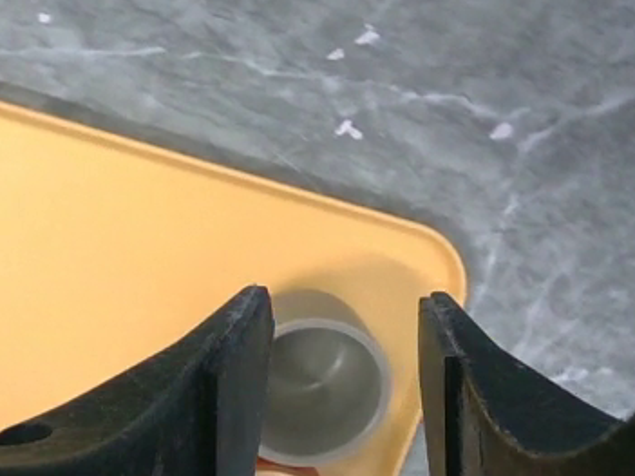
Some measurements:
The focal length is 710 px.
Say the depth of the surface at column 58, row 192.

304 millimetres

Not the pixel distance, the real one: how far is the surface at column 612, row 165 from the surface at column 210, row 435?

296 millimetres

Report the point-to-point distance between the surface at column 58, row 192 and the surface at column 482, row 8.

199 millimetres

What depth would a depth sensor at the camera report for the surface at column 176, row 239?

317 millimetres

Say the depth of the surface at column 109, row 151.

302 millimetres

